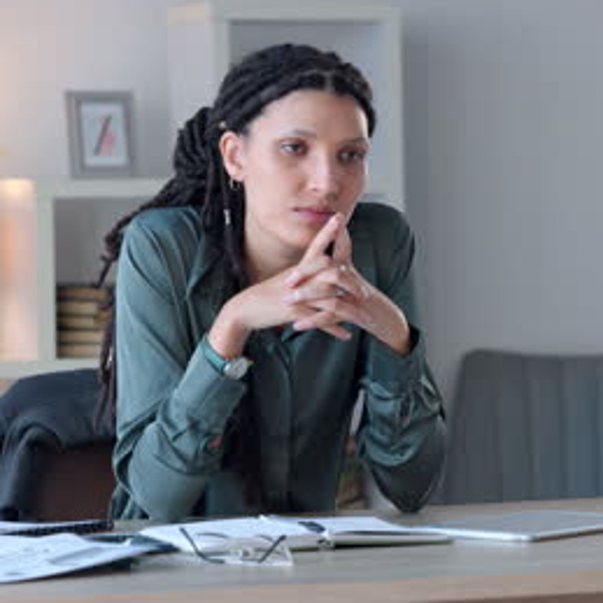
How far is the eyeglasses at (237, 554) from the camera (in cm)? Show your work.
Edge pixels: (187, 543), (291, 552)
Physical span: about 13.8 cm
Span in the image = sqrt((291 - 187)^2 + (552 - 543)^2) = 104 px
Focal length: about 2800 px
Depth = focal length * physical span / span in the image = 2800 * 13.8 / 104 = 371.5 cm
